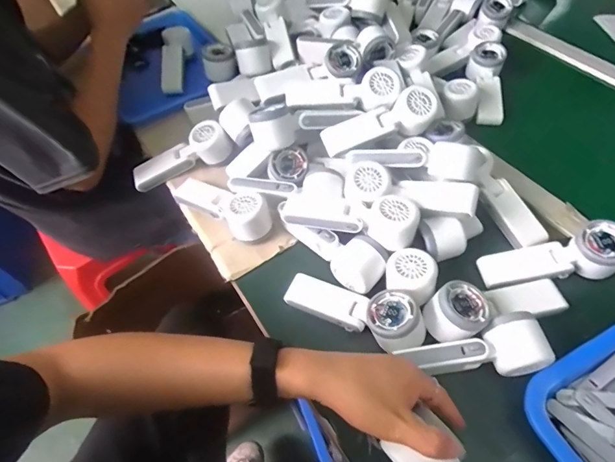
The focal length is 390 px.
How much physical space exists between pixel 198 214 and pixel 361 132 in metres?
0.27

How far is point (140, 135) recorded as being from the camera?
2.338 feet

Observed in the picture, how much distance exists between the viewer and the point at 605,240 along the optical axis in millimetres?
458

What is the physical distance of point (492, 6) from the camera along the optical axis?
799 millimetres

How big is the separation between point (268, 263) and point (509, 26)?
0.74 metres

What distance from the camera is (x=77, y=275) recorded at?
96.2 centimetres

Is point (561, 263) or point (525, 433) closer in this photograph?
point (525, 433)

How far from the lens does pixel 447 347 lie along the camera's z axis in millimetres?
402

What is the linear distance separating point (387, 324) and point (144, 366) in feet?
0.80

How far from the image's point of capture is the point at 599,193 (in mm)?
827

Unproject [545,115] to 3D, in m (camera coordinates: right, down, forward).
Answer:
(0.481, -0.234, 0.782)

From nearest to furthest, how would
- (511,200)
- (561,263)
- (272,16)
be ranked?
(561,263) < (511,200) < (272,16)

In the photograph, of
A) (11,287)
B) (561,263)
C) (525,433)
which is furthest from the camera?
(11,287)

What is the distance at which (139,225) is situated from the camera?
2.824 ft

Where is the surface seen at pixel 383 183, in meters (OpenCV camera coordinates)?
(0.097, -0.061, 0.498)

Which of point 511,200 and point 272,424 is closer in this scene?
point 511,200

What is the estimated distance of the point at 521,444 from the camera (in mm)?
393

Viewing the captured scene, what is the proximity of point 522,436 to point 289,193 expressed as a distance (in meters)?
0.39

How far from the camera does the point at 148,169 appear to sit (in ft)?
2.12

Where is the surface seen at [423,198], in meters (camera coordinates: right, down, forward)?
(0.150, -0.041, 0.498)

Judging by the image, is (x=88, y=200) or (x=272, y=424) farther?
(x=272, y=424)

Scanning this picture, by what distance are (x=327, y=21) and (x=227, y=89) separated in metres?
0.24

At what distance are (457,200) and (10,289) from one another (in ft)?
5.57
